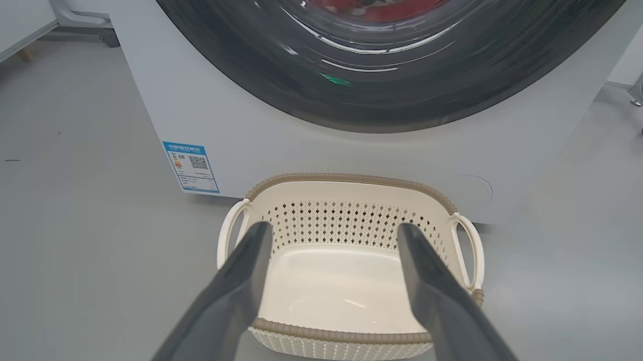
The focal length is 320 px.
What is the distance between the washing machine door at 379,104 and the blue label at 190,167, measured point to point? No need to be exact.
309 millimetres
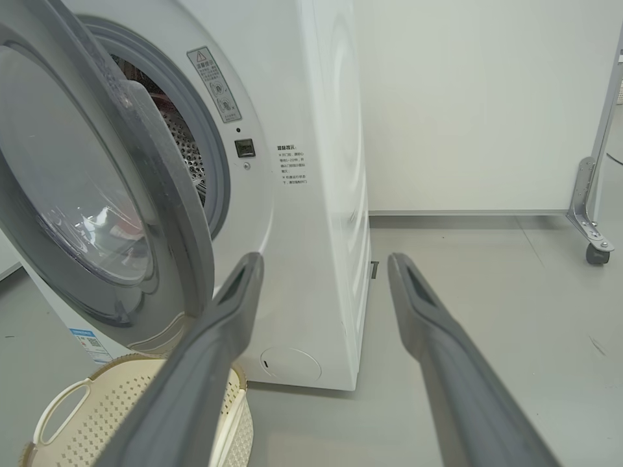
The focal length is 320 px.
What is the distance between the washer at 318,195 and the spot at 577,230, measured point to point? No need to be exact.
903 millimetres
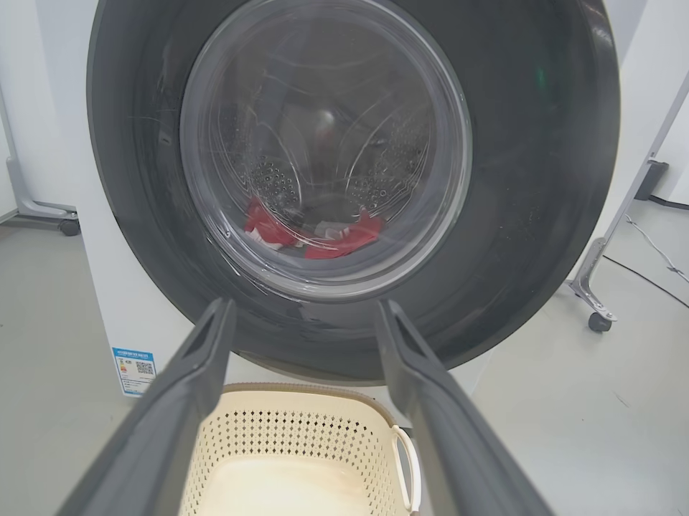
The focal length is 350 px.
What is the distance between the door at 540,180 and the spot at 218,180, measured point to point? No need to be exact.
343 millimetres
